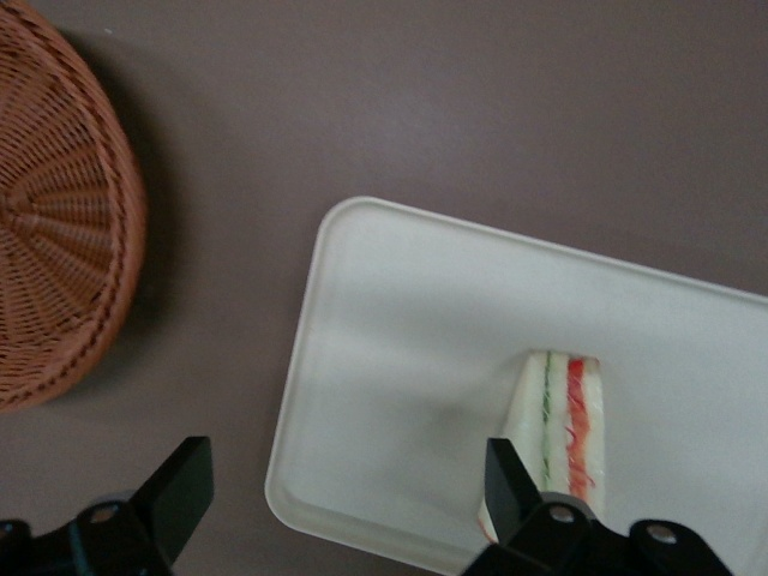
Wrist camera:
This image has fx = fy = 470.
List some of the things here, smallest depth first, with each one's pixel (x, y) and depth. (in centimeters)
- white tray: [417, 328], 33.6 cm
- brown wicker basket: [72, 203], 33.6 cm

